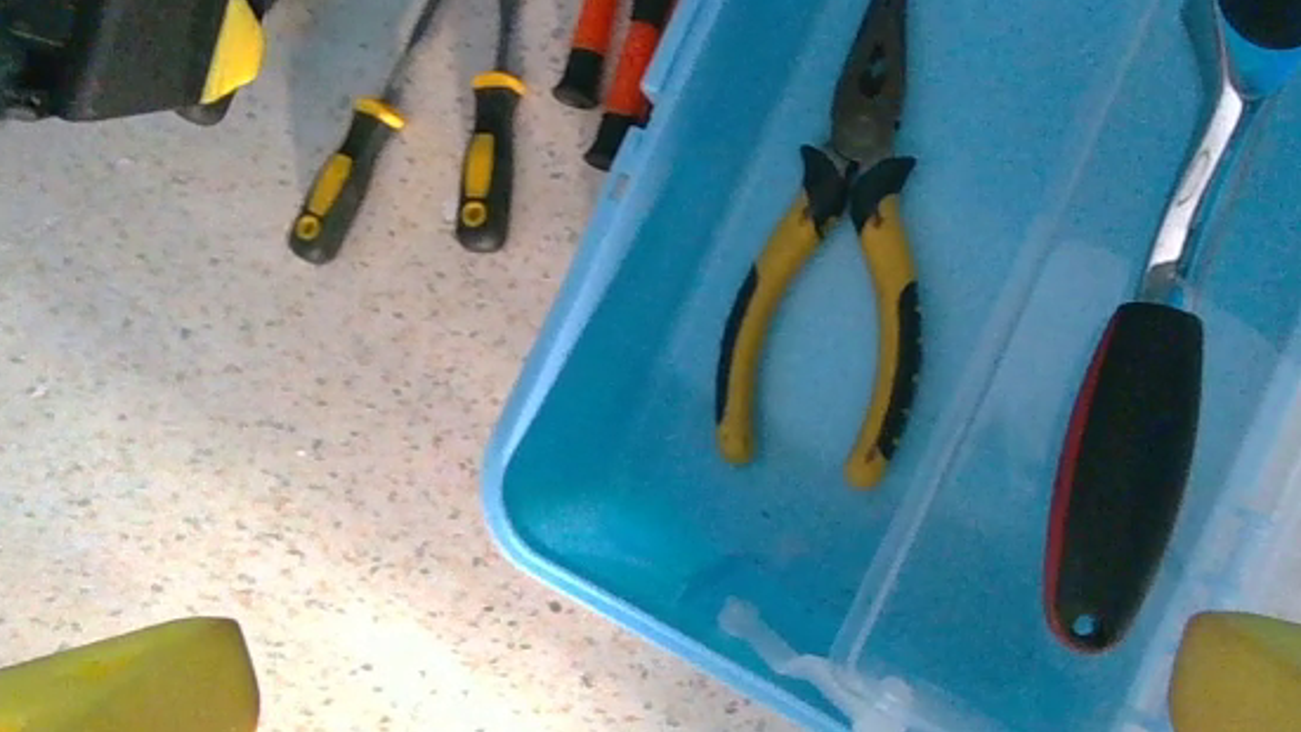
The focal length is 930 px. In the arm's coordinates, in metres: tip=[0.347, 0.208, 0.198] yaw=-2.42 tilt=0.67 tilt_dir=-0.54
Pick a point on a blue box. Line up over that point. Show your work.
Blue box: at (645, 466)
Going straight down, the gripper lands at: (853, 549)
Offset right in the picture ≈ -0.062 m
Offset up in the picture ≈ 0.024 m
Picture right, in the arm's axes = (cos(yaw), sin(yaw)) = (cos(-2.42), sin(-2.42)) = (-0.751, -0.661)
Picture up, in the arm's axes = (-sin(yaw), cos(yaw)) = (0.661, -0.751)
Move = offset right * picture right + offset up * picture up = -0.062 * (-0.751, -0.661) + 0.024 * (0.661, -0.751) = (0.062, 0.023) m
Goal = tip + move = (0.347, 0.208) + (0.062, 0.023) = (0.409, 0.231) m
Length of the move = sqrt(0.062^2 + 0.023^2) = 0.066 m
Already lined up (within 0.02 m)? 0.066 >= 0.02, so no
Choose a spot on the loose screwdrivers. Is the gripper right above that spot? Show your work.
Loose screwdrivers: at (485, 166)
Going straight down, the gripper lands at: (853, 549)
Offset right in the picture ≈ -0.115 m
Offset up in the picture ≈ 0.122 m
Picture right, in the arm's axes = (cos(yaw), sin(yaw)) = (cos(-2.42), sin(-2.42)) = (-0.751, -0.661)
Picture up, in the arm's axes = (-sin(yaw), cos(yaw)) = (0.661, -0.751)
Move = offset right * picture right + offset up * picture up = -0.115 * (-0.751, -0.661) + 0.122 * (0.661, -0.751) = (0.167, -0.016) m
Goal = tip + move = (0.347, 0.208) + (0.167, -0.016) = (0.514, 0.192) m
Length of the move = sqrt(0.167^2 + (-0.016)^2) = 0.168 m
Lined up (within 0.02 m)? 0.168 >= 0.02, so no
